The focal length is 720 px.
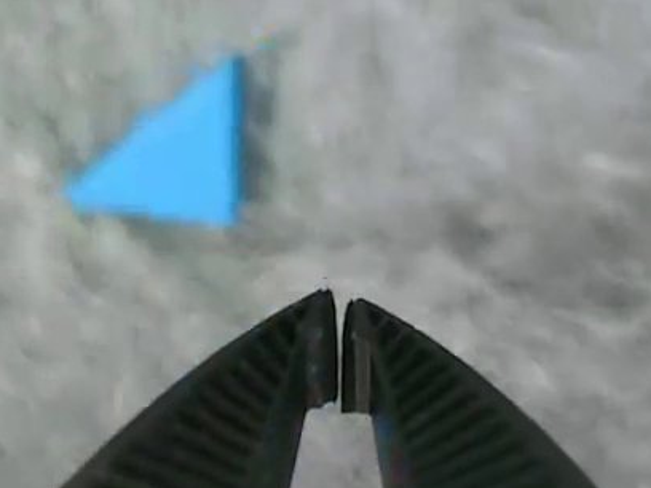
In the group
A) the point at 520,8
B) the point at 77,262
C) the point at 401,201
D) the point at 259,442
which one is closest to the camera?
the point at 259,442

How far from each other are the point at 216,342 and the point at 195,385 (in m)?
0.064

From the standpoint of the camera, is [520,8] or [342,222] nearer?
[520,8]

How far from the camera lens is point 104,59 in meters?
0.136

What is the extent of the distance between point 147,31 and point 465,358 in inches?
3.64

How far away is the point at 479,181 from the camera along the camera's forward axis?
13.4 centimetres

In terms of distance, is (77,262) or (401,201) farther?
(77,262)

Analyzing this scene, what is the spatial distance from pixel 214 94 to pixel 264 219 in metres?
0.028

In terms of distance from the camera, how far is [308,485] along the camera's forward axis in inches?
7.37

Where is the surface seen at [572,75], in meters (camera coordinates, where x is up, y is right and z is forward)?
(0.029, 0.043, 0.120)

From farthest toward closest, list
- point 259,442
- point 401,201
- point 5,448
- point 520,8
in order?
point 5,448 → point 401,201 → point 520,8 → point 259,442

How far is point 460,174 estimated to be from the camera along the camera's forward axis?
0.134 metres

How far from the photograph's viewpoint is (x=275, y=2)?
0.125 m

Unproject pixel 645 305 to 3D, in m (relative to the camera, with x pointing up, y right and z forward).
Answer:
(-0.013, 0.064, 0.141)

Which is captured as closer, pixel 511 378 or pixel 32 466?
pixel 511 378

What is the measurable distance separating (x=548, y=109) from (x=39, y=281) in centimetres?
11.5

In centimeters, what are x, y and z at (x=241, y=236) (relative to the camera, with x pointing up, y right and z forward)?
(0.2, -1.7, 15.2)

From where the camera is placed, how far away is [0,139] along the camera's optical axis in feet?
0.486

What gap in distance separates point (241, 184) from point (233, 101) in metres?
0.019

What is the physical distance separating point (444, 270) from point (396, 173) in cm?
2.4

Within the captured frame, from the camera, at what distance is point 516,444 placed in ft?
0.303

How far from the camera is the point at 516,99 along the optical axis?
124 mm

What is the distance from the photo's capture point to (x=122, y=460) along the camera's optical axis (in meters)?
0.091
